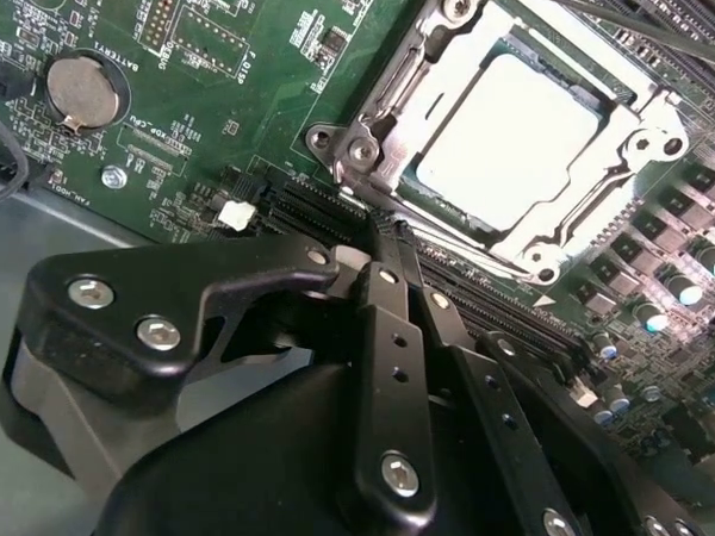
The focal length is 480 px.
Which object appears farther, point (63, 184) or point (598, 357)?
point (598, 357)

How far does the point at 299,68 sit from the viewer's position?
13.6cm

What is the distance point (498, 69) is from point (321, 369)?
95 mm

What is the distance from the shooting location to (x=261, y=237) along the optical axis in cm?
10.6

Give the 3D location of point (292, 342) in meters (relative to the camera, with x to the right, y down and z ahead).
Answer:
(-0.015, 0.017, 0.109)

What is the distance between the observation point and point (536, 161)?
14.3 cm

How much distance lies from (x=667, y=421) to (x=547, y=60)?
0.17 meters

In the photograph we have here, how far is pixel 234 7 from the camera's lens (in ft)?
0.42

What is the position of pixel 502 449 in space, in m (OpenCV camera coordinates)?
(0.023, 0.029, 0.075)

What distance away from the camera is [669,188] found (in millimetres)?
156

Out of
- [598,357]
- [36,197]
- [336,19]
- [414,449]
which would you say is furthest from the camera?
[598,357]

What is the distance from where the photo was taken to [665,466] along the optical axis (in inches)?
8.34

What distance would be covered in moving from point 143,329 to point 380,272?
0.209 feet

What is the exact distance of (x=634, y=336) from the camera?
7.43 inches

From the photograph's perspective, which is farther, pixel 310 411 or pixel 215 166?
pixel 215 166

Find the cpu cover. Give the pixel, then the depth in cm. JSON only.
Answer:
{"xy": [366, 164], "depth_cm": 14.5}

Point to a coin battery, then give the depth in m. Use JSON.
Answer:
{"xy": [81, 87], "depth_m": 0.133}

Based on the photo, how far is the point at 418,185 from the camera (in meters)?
0.15

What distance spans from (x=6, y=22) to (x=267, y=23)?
7.3 centimetres
